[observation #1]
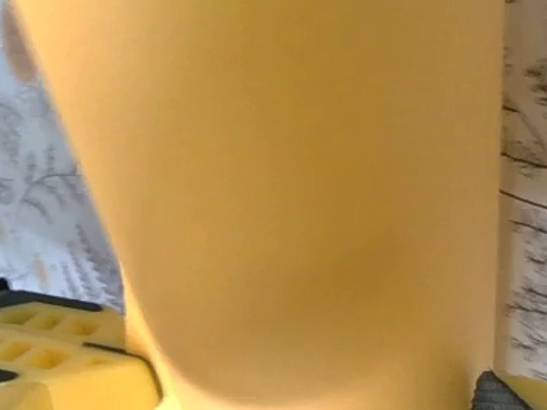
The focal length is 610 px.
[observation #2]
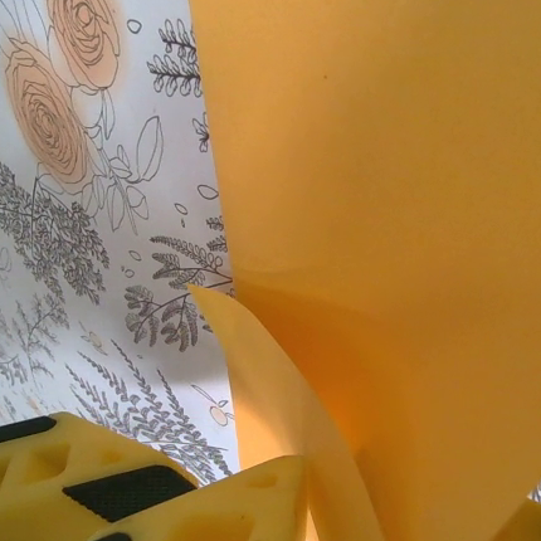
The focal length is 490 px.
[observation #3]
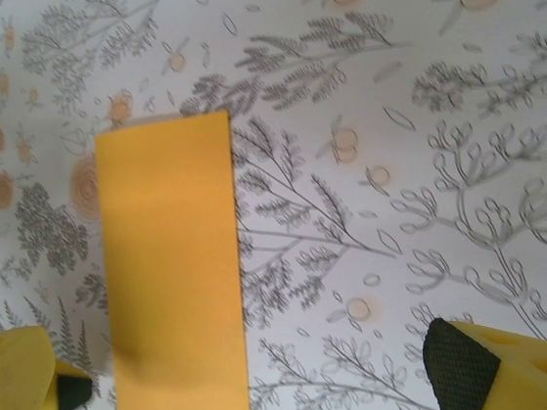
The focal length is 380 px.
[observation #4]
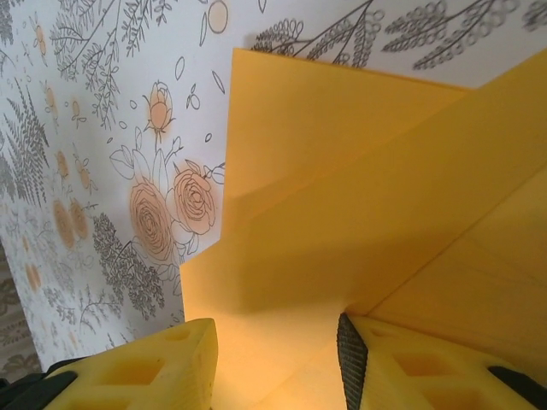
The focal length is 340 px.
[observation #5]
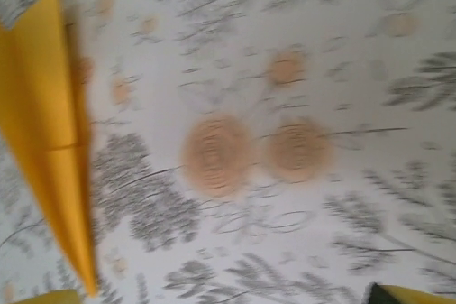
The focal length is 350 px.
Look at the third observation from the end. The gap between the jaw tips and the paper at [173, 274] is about 119 mm.
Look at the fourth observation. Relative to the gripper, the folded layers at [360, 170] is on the right.
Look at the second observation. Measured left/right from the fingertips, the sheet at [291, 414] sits 10 mm left.
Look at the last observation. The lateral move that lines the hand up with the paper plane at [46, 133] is 114 mm left.
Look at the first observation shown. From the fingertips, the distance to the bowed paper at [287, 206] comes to 33 mm.
